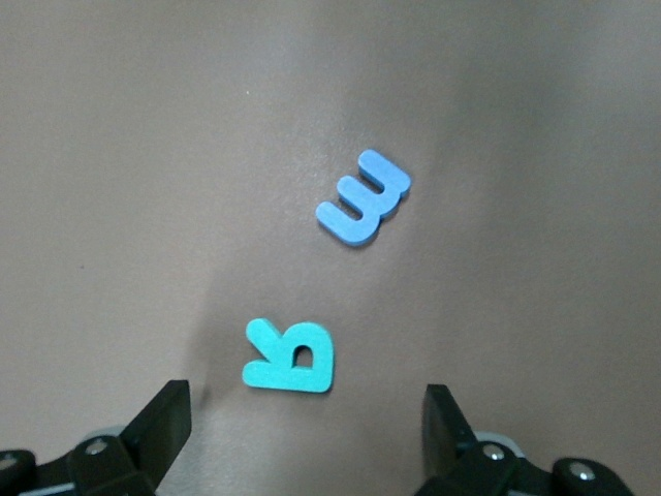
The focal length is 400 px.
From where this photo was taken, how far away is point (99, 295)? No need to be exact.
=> 17 centimetres
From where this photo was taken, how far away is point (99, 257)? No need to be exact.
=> 17 centimetres
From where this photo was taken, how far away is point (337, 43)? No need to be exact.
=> 18 centimetres
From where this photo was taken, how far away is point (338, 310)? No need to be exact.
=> 16 centimetres
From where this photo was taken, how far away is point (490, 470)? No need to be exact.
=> 10 centimetres
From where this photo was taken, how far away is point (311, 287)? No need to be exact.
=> 16 centimetres
